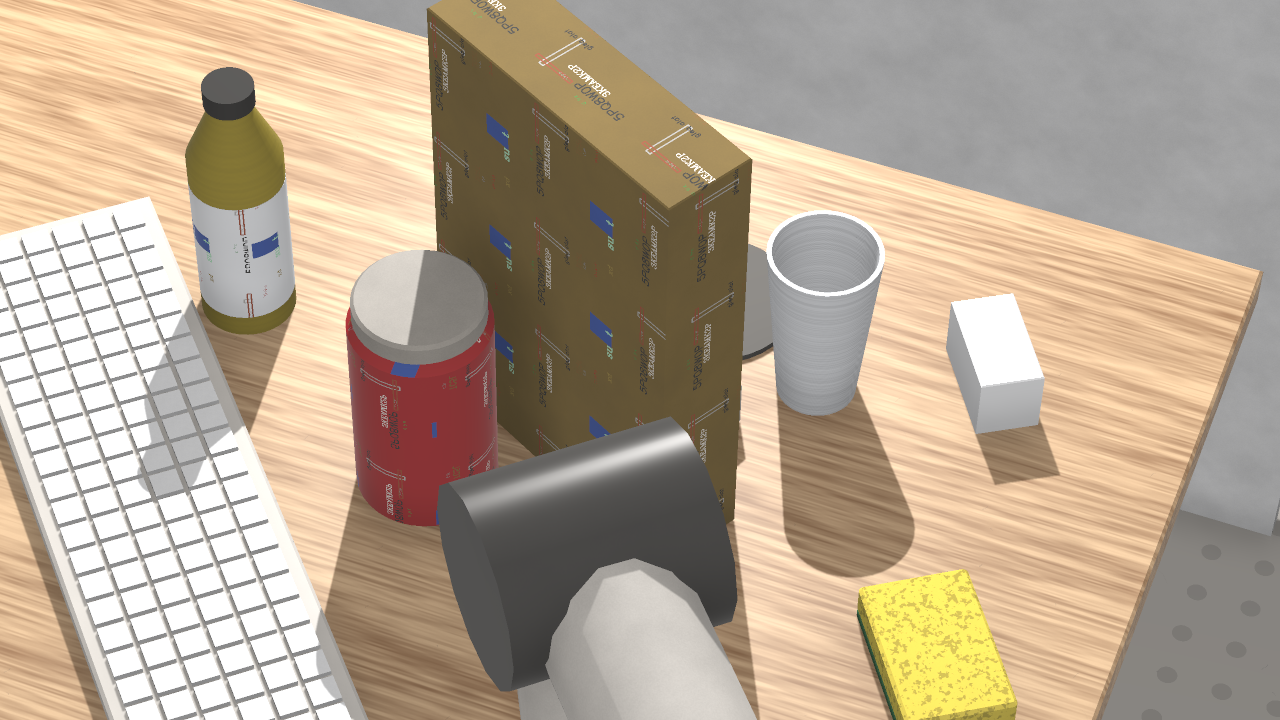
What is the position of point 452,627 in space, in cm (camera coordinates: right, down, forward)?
(-10.4, 14.8, 199.1)

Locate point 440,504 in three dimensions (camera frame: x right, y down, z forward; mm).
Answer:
(-88, 64, 1590)

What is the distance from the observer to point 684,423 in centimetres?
194.0

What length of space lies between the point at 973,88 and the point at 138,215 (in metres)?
0.746

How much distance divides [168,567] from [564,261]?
288 mm

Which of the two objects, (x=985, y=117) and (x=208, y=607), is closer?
(x=208, y=607)

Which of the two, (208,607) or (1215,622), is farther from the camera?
(1215,622)

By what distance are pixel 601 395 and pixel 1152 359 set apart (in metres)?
0.365

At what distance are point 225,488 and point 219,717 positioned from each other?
0.524 ft

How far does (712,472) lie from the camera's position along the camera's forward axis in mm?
1994

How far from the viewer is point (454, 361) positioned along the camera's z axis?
6.366ft

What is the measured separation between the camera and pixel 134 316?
2.120 metres

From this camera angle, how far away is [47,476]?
80.35 inches

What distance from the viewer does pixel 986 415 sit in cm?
207.8

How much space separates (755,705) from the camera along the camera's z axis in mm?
1958

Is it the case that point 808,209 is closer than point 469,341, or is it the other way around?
point 469,341

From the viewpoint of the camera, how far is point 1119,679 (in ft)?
9.177
